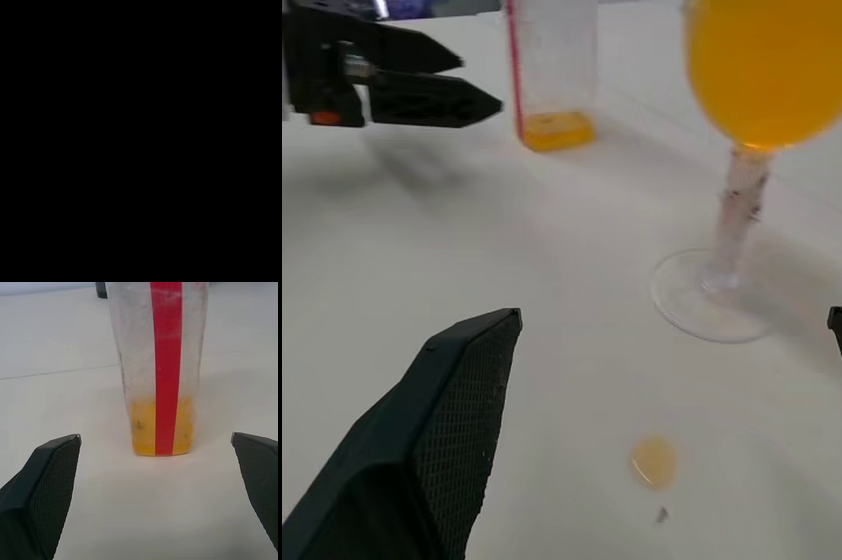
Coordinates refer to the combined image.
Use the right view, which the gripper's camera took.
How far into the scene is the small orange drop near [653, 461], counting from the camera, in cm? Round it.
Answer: 18
